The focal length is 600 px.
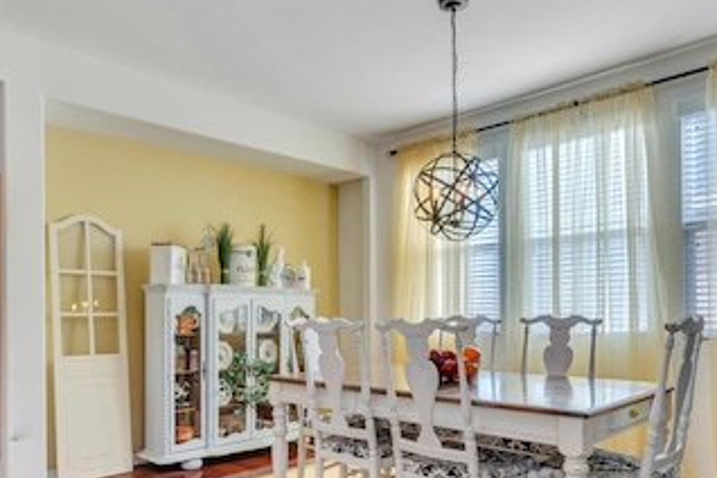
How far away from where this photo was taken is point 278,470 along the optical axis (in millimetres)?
3108

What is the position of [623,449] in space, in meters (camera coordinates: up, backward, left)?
(-1.37, -3.78, -1.71)

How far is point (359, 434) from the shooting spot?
8.86 feet

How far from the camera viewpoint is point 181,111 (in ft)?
13.7

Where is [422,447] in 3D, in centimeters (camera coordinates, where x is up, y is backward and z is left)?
(-86, -238, -26)

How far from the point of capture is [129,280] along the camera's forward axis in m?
4.36

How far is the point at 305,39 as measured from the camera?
3.56 metres

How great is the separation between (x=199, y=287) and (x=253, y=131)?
126 cm

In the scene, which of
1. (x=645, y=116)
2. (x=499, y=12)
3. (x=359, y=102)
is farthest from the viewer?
(x=359, y=102)

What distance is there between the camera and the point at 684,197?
3.71 meters

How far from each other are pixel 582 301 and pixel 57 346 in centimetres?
348

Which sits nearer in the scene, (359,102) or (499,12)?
(499,12)

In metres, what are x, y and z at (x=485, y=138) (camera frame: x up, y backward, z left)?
(0.74, -4.76, -0.97)

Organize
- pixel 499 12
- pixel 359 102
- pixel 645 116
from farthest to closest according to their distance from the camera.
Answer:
pixel 359 102
pixel 645 116
pixel 499 12

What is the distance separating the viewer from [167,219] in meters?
4.64

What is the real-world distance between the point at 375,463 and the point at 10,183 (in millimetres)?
2501

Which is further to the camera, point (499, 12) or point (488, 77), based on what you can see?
point (488, 77)

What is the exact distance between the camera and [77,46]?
3636mm

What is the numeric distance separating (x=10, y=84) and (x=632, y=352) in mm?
3951

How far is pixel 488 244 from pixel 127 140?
279cm

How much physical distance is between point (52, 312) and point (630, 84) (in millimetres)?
3980

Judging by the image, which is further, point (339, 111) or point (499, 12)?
point (339, 111)

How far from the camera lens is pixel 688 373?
2228 millimetres
